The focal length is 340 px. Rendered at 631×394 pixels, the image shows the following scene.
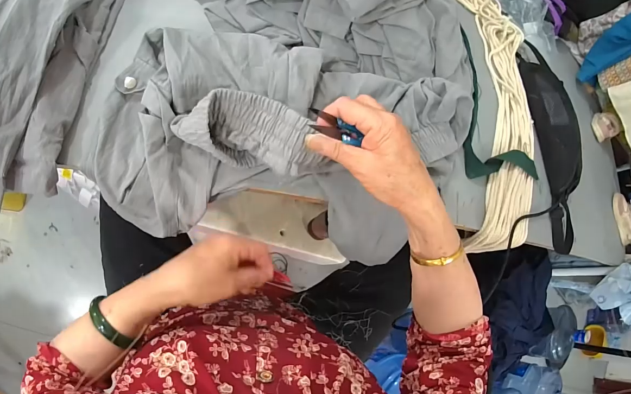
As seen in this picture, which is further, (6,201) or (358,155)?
(6,201)

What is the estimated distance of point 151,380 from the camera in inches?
9.42

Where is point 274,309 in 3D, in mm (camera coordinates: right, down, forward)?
(-56, 162, 458)

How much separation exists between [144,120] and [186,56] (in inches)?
3.15

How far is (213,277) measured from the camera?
0.952 ft

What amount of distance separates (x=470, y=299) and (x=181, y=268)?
283 millimetres

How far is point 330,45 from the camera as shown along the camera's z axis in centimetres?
40.2

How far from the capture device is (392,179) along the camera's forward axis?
0.853 feet

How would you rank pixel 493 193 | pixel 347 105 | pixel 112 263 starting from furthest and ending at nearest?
1. pixel 493 193
2. pixel 112 263
3. pixel 347 105

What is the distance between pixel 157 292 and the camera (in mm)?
273

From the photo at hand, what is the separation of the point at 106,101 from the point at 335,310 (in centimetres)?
45.0

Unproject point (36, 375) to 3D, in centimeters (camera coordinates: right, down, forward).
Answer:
(-26.6, 16.9, 20.2)

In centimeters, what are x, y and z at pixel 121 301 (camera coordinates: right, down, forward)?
(-18.1, 9.7, 26.4)

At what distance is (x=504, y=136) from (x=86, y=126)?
24.41 inches

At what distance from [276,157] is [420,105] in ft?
0.626

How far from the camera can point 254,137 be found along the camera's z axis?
0.305 m

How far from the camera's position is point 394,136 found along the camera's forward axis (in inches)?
10.20

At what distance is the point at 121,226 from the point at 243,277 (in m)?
0.224

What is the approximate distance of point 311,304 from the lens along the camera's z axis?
0.512m

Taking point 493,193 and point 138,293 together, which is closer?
point 138,293

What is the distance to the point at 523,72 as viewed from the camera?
0.562 meters

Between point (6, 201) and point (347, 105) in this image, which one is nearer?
point (347, 105)

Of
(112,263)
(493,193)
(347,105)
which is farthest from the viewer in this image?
(493,193)
